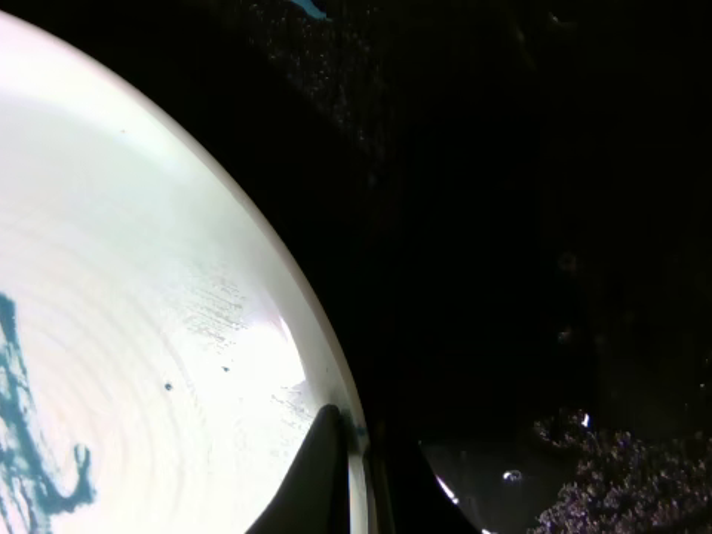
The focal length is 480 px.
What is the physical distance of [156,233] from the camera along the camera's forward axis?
0.304ft

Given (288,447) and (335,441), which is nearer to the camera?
(335,441)

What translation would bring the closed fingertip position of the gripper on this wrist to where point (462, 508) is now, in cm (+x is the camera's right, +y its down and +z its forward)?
(2.4, 1.5, 0.4)

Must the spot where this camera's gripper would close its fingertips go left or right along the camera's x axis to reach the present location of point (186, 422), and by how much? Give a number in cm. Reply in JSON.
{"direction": "left", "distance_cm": 3.4}

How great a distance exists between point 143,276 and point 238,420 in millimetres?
35

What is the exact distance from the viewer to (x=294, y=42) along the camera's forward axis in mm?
83

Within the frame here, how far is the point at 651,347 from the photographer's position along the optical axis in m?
0.084

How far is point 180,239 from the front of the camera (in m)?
0.092

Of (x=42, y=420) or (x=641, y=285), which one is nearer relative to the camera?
(x=641, y=285)

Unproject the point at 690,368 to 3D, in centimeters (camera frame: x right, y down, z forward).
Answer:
(5.8, 1.8, 8.4)

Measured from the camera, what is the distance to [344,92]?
0.273 ft

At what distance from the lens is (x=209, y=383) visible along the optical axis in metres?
0.099

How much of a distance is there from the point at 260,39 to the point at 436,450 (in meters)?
0.085

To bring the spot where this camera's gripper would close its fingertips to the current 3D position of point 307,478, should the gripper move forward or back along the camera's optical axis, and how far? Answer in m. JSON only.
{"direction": "back", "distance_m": 0.030}

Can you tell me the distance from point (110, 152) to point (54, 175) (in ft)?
0.048

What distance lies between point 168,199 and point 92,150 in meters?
0.018

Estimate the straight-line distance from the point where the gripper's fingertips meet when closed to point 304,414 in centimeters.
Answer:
1.0

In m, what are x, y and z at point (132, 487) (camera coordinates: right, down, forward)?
(-0.052, 0.051, 0.110)

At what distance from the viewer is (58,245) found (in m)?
0.098

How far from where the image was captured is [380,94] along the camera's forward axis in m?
0.082

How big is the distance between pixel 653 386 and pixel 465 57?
66 millimetres

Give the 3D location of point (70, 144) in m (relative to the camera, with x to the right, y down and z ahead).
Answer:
(-0.055, -0.024, 0.091)

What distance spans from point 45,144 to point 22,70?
0.045 ft

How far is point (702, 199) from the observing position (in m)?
0.077
